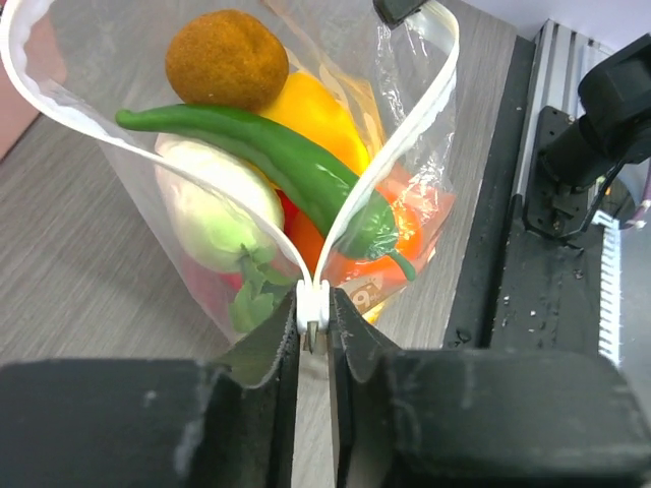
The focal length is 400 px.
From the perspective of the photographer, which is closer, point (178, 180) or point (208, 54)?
point (178, 180)

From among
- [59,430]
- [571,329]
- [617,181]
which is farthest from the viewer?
[617,181]

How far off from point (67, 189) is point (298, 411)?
25.9 cm

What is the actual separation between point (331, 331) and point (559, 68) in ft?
2.036

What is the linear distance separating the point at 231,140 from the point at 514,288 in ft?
1.005

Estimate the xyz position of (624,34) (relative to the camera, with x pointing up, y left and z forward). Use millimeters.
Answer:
(320, -449, 596)

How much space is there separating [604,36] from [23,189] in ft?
2.563

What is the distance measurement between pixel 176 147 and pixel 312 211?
0.272ft

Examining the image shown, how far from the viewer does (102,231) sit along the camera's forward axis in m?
0.319

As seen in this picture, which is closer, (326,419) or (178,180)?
(178,180)

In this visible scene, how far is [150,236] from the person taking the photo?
32.6 centimetres

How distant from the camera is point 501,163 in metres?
0.461

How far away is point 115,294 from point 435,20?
0.278 metres

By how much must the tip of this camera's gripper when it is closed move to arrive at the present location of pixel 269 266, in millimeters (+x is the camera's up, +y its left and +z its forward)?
(9, 21, 23)

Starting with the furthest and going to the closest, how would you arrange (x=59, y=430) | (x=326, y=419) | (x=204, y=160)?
(x=326, y=419) → (x=204, y=160) → (x=59, y=430)

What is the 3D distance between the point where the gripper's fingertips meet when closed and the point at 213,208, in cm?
6.3

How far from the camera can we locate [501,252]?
0.404m

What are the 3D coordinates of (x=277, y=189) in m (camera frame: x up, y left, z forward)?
(0.029, 0.025, 0.203)

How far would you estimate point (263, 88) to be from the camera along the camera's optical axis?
21.7 centimetres

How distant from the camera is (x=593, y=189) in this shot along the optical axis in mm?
451

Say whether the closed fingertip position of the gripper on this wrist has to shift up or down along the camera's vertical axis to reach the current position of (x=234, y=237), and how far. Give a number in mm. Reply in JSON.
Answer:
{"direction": "up", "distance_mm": 22}

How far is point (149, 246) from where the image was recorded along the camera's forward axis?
12.66 inches

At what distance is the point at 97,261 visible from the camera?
30.7 cm

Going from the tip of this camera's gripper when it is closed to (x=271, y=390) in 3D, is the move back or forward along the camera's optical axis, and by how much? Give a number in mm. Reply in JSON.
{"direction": "back", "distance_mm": 90}

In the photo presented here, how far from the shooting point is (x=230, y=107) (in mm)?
213

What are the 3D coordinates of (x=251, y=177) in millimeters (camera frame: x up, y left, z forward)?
(34, 37, 199)

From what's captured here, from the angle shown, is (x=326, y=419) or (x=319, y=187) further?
(x=326, y=419)
